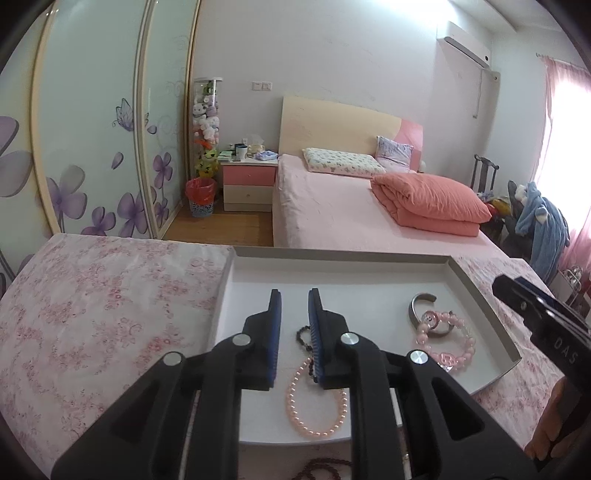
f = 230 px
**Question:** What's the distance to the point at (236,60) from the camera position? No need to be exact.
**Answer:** 1502 millimeters.

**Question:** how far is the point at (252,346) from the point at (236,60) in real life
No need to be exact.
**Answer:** 2236 millimeters.

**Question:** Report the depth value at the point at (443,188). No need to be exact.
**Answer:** 1078 millimeters.

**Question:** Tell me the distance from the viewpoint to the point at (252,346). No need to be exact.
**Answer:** 71 millimeters.

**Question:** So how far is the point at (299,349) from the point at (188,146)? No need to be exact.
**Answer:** 2194 millimeters.

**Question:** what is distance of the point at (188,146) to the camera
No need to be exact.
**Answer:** 1861 millimeters.

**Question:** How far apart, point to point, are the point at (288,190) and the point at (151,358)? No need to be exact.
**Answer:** 1260 millimeters.

